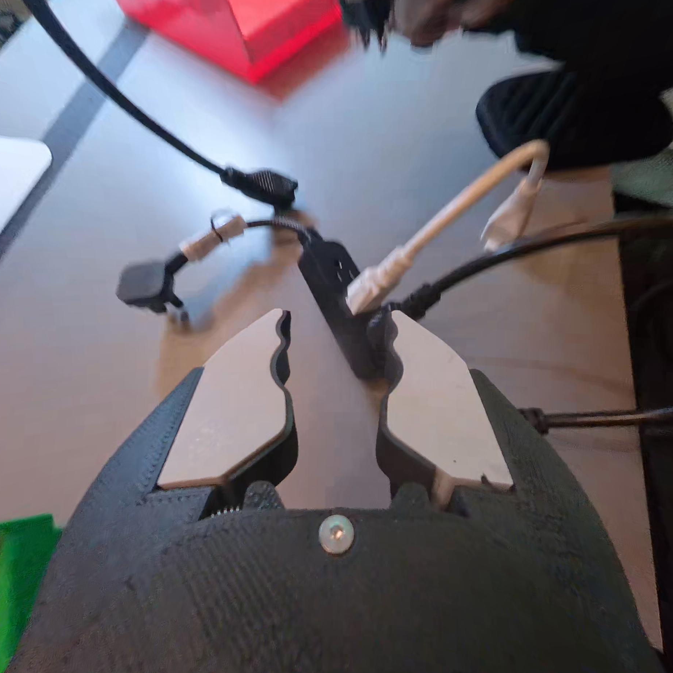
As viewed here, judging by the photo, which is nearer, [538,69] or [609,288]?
[609,288]

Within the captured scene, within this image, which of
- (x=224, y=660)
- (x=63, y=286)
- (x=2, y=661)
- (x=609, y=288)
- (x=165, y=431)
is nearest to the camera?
(x=224, y=660)

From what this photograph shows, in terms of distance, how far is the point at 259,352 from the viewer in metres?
0.098

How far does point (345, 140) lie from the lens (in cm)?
31.7

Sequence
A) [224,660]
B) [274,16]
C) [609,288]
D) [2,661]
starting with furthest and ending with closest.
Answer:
[274,16], [609,288], [2,661], [224,660]

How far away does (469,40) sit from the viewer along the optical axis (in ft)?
1.194

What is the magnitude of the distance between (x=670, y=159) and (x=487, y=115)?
25.0cm

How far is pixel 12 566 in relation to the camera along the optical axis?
0.511 ft

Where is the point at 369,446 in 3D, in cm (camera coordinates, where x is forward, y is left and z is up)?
(21.4, -2.4, -8.1)

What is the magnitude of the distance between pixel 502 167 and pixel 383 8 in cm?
10.3

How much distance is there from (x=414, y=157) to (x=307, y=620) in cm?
35.8

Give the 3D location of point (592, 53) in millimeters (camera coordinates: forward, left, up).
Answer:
(235, -207, 229)

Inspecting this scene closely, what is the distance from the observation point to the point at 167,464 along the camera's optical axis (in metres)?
0.065

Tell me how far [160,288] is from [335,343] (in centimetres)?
13.5

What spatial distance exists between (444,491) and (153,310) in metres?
0.240

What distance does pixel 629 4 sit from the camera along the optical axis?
0.677 ft

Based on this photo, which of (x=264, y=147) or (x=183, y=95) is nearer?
(x=264, y=147)

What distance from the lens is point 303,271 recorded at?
0.237 m

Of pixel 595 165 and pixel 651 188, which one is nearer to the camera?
pixel 595 165

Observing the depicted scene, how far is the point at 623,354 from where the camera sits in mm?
228

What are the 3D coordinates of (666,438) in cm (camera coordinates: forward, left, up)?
(19.2, -21.7, -6.7)

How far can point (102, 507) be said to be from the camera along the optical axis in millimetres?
57

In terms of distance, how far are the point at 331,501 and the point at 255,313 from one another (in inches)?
6.19
